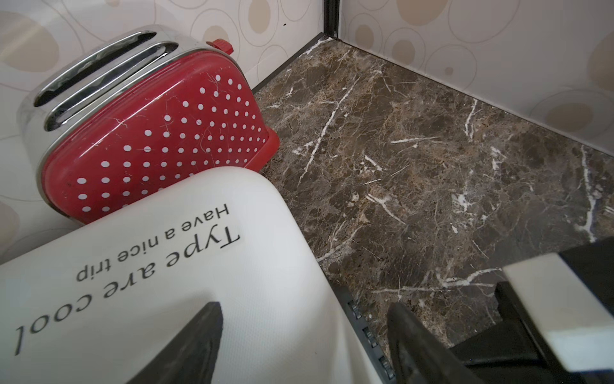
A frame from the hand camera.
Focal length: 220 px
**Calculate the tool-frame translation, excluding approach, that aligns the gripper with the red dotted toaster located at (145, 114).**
You'd move 15.9 centimetres to the left and 5.6 centimetres up.

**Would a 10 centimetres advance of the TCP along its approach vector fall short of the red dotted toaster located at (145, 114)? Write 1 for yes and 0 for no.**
1

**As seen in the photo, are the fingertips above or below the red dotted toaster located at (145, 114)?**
In the photo, the fingertips are below the red dotted toaster located at (145, 114).

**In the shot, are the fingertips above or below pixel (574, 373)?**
The fingertips appear above pixel (574, 373) in the shot.

